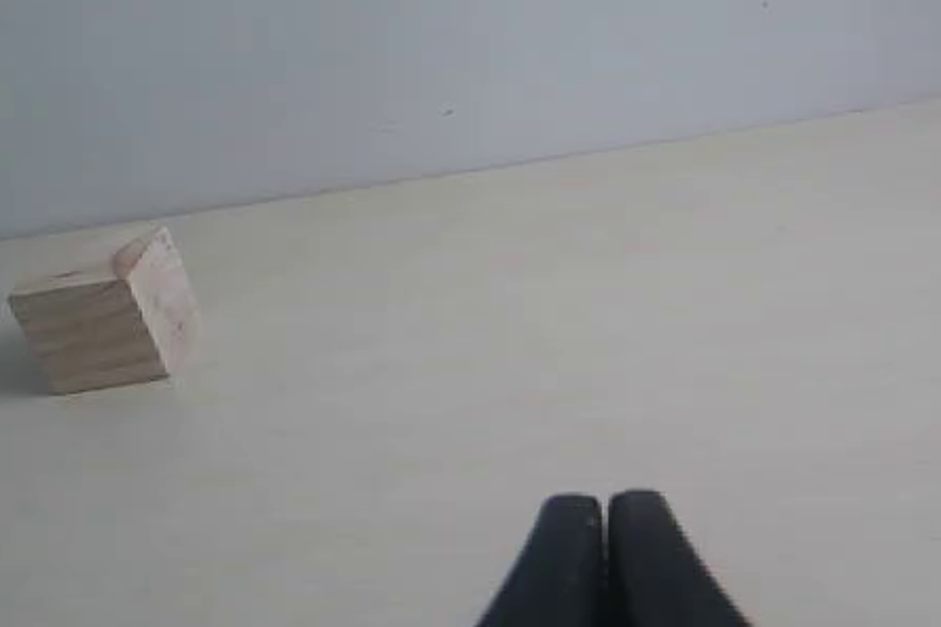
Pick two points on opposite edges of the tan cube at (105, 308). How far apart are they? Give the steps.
Real size ~ 6.4 cm
Edges: (88, 266), (135, 382)
Size in the image = sqrt((135 - 88)**2 + (382 - 266)**2) = 125 px
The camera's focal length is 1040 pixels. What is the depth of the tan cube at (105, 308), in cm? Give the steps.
Depth = focal length * real size / size in the image = 1040 * 6.4 / 125 = 53.2 cm
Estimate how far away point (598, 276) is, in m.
0.556
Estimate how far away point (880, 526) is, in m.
0.374
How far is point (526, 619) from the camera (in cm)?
8.8
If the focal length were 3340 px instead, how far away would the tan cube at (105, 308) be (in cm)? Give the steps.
Depth = focal length * real size / size in the image = 3340 * 6.4 / 125 = 171.0 cm
